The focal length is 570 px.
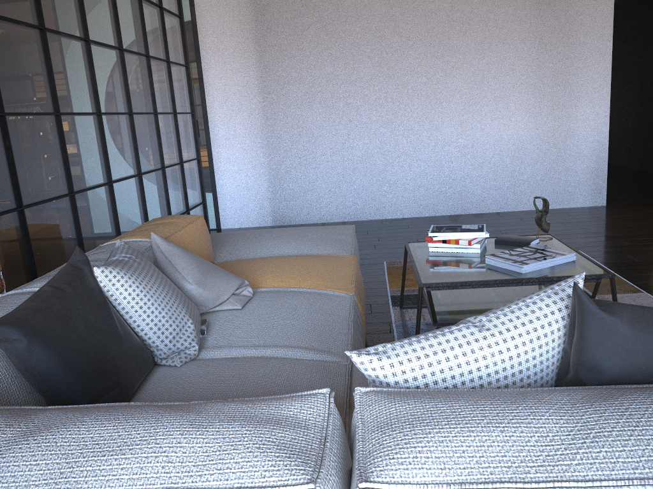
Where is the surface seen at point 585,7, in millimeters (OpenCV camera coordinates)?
(2420, -2252, 5280)

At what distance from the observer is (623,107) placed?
27.8ft

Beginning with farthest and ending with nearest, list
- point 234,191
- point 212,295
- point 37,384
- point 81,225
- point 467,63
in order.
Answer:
point 234,191, point 467,63, point 81,225, point 212,295, point 37,384

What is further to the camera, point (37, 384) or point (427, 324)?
point (427, 324)

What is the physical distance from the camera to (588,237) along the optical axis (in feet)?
14.6

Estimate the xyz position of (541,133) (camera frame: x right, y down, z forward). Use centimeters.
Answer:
(211, -113, 557)

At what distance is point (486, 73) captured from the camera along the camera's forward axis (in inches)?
215

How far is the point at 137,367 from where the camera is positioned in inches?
60.5

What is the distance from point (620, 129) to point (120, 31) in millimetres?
7769

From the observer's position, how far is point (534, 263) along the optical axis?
2319mm

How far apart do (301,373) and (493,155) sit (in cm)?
460

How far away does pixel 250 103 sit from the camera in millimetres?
5674

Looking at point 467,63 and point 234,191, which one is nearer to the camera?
point 467,63

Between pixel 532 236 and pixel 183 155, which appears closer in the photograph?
pixel 532 236

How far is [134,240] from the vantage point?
2.38 m

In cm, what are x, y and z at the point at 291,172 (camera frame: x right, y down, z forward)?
(-36, -78, 581)

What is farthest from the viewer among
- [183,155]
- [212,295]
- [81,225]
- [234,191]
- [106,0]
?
[234,191]

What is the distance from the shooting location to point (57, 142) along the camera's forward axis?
2.61 m

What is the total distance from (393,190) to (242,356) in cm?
427

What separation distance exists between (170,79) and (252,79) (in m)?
1.52

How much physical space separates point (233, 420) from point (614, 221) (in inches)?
193

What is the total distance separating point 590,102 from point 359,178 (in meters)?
2.34

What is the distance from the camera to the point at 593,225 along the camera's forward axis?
15.9 feet
